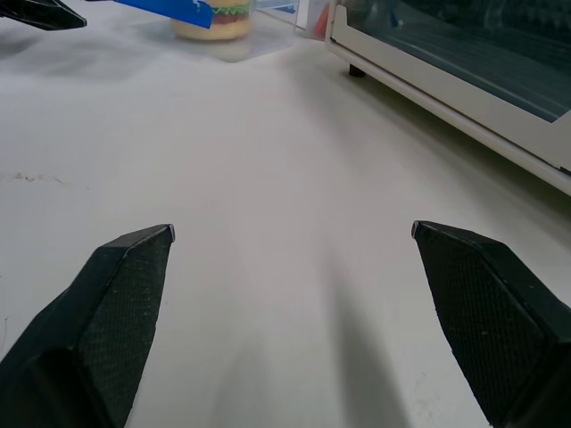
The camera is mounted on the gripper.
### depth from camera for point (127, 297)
Estimated at 7.1 centimeters.

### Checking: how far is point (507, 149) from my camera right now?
About 21.3 centimeters.

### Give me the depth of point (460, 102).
Its depth is about 23.5 centimeters.

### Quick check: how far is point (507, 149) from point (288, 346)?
~18.3 centimeters

